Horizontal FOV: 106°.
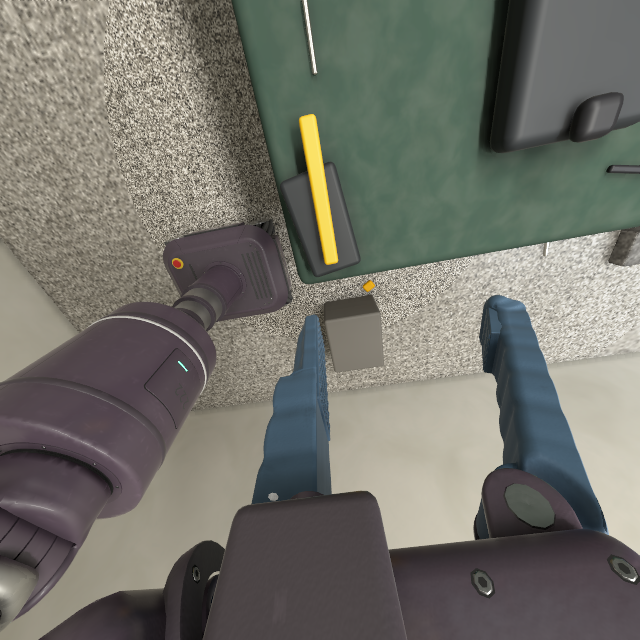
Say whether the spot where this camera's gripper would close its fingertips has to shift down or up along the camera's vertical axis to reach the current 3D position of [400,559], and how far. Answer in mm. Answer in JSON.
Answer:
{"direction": "down", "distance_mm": 46}

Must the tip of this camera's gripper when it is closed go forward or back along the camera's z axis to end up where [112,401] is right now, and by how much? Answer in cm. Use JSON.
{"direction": "forward", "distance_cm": 17.6}

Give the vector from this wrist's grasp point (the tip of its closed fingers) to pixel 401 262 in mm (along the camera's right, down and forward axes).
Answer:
(169, -130, 297)

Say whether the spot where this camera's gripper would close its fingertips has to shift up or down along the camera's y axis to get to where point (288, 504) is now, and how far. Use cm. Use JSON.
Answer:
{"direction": "down", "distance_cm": 2.9}

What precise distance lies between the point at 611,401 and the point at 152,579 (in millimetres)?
2415

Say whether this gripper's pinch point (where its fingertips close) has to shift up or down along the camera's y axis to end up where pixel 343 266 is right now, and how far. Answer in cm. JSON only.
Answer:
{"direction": "up", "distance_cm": 11.5}

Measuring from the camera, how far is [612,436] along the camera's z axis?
1.17m

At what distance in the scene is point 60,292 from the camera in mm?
1337

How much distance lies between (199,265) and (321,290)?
60.9 centimetres

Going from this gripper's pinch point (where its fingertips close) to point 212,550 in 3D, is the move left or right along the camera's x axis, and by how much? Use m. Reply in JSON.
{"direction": "left", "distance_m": 0.032}

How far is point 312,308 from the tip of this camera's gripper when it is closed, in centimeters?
118.8

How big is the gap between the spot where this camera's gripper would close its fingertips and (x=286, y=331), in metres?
1.28

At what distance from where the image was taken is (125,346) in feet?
1.50

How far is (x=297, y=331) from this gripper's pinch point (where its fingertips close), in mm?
1274

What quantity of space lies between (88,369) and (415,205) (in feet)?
2.08

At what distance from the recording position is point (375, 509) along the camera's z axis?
48 mm

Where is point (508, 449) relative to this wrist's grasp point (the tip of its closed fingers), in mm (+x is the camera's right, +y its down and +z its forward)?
(75, 42, -107)

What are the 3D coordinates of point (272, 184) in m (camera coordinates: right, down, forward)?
(-0.212, -0.605, 1.073)

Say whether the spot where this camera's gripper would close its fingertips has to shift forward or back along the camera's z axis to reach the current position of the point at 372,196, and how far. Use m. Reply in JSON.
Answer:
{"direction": "forward", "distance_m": 0.234}

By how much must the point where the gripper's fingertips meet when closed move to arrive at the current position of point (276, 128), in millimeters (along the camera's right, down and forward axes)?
(-72, -320, 185)
